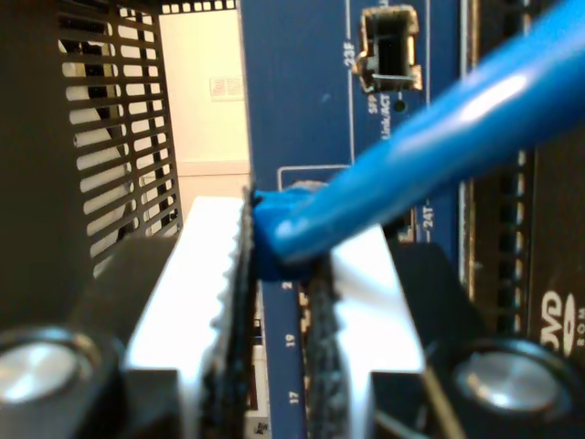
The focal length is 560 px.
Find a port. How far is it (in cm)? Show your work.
Location: (385, 66)
Edge pixels: (360, 50), (414, 47)
Size in pixels = √((414 − 360)² + (50 − 47)²) = 54 px
True size ≈ 1.1 cm
Distance from the camera = focal length × true size ÷ size in pixels = 560 × 1.1 ÷ 54 = 11.4 cm
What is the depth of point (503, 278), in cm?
11.3
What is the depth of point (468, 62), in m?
0.11
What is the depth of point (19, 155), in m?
0.30
